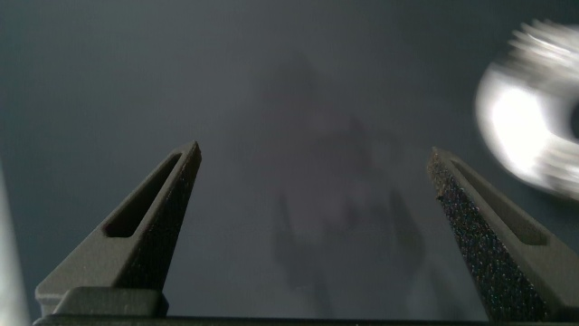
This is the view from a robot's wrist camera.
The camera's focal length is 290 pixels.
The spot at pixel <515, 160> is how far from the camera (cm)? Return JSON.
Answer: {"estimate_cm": 24.3}
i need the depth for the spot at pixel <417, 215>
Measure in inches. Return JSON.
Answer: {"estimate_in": 10.1}
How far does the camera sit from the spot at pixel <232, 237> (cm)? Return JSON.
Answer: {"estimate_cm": 28.5}
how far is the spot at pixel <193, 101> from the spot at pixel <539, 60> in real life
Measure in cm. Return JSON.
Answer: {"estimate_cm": 32.0}
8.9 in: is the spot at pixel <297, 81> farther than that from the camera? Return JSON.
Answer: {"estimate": true}
